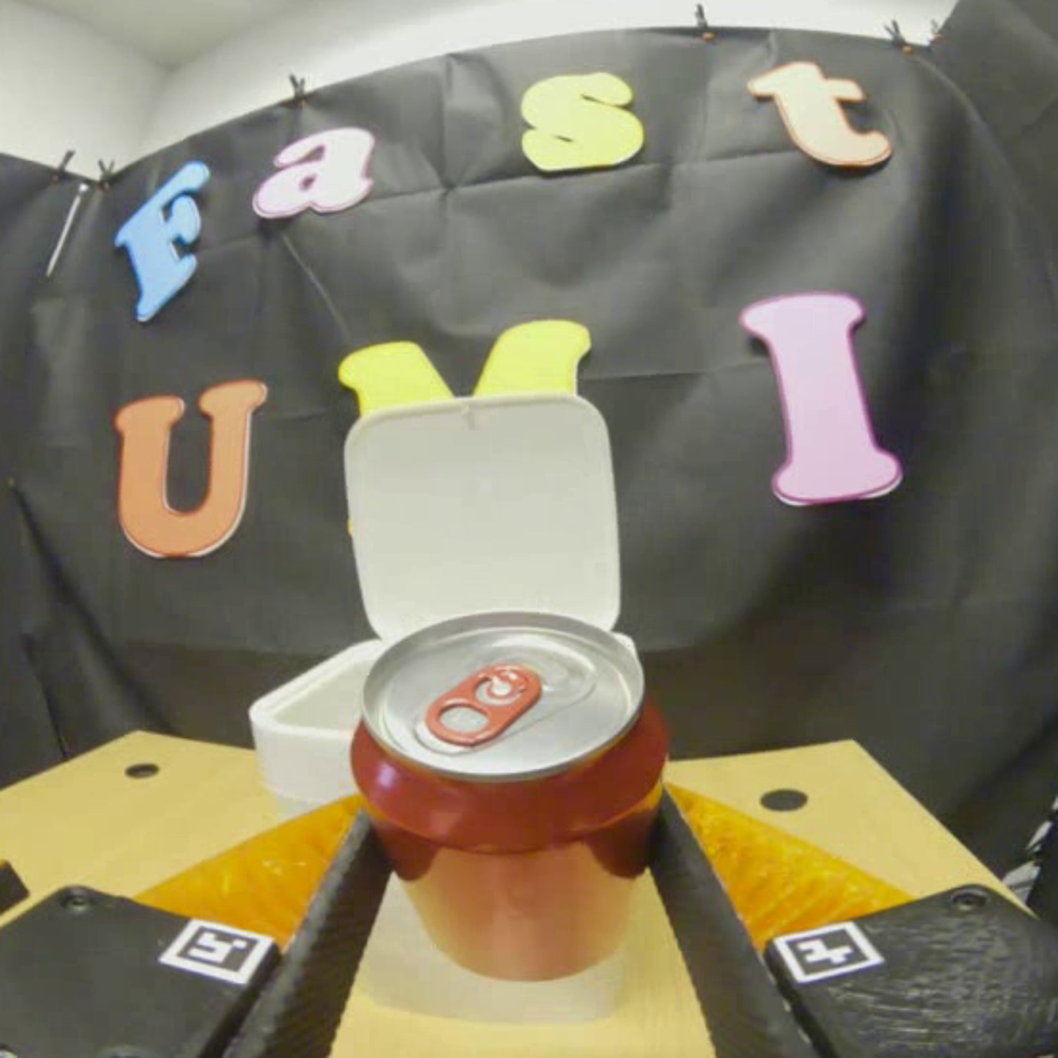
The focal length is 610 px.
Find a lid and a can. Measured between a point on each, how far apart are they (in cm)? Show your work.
Lid: pixel (475, 471), depth ≈ 41.8 cm
Can: pixel (509, 739), depth ≈ 9.9 cm
Difference across the image ≈ 9.2 cm
Depth difference = 41.8 − 9.9 = 31.9 cm
Straight-line distance = √(difference across the image² + depth difference²) = √(9.2² + 31.9²) = 33.2 cm
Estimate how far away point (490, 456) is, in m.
0.415
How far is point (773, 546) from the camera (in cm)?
68.8
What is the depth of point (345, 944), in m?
0.081
